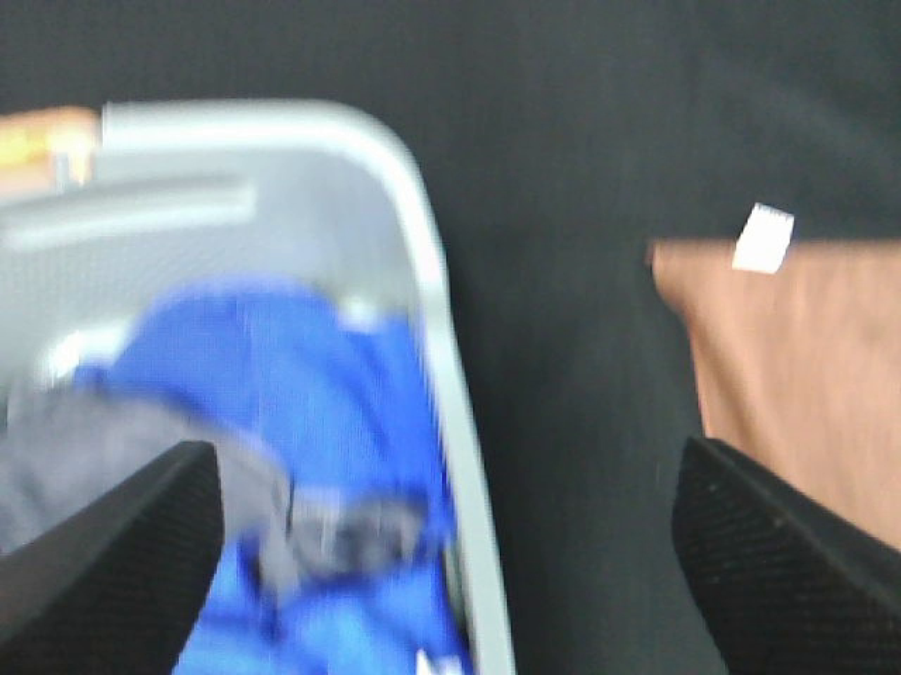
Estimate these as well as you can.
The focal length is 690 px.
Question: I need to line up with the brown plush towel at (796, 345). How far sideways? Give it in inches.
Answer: right by 8.6 inches

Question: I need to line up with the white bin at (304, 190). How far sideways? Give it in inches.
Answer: left by 2.5 inches

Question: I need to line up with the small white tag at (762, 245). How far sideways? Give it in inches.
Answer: right by 8.2 inches

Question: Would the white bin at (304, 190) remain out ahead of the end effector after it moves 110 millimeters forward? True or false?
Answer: true

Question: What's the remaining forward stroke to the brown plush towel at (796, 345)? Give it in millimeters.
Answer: 290 millimeters

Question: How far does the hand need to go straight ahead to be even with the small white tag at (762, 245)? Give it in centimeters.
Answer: 33.3 centimeters

